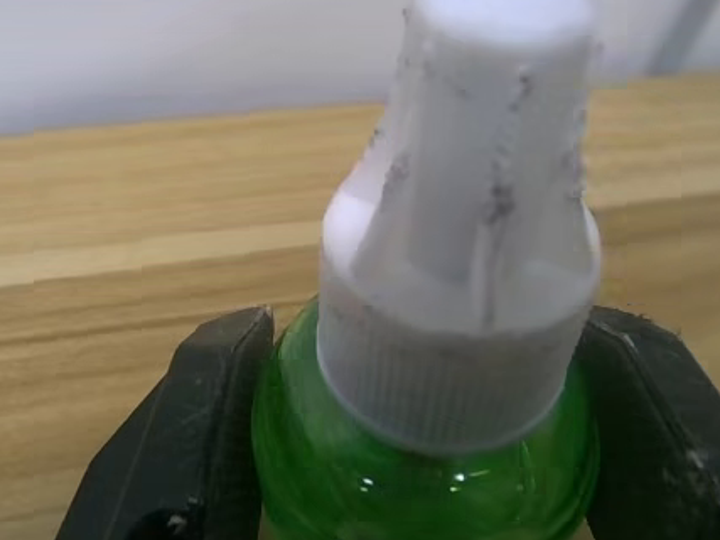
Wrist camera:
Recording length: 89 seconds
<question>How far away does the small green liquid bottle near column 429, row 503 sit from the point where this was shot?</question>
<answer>6.5 cm</answer>
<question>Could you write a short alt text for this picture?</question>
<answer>A green bottle with a white ribbed cap sits between two dark gripper jaws above a wood-grain surface.</answer>
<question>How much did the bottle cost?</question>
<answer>There's no way to tell its price from the photo.</answer>
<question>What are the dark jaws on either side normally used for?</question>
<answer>Gripping and holding objects</answer>
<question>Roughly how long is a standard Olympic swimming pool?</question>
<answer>A standard Olympic swimming pool is 50 metres long.</answer>
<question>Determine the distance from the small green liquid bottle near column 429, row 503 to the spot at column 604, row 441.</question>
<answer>2.3 cm</answer>
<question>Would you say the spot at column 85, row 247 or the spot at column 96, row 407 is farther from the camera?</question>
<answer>the spot at column 85, row 247</answer>
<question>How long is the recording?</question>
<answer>89 seconds</answer>
